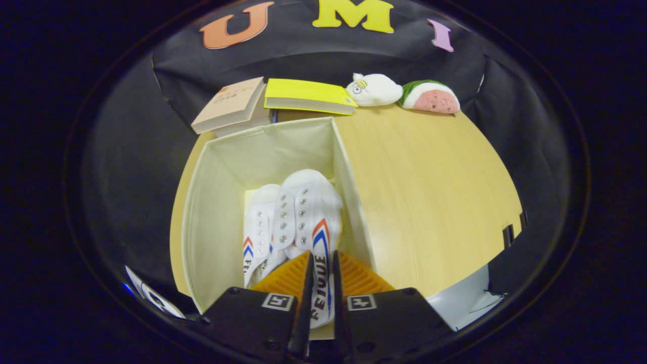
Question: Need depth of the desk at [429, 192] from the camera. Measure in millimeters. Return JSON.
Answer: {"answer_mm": 317}

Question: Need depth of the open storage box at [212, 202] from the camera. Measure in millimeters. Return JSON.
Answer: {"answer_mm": 182}

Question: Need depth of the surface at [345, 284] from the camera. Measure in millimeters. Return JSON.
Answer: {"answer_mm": 90}

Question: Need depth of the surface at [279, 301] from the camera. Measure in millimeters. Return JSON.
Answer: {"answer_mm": 62}

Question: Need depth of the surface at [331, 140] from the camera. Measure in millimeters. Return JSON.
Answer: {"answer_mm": 215}

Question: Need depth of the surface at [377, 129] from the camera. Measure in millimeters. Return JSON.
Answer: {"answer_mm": 427}

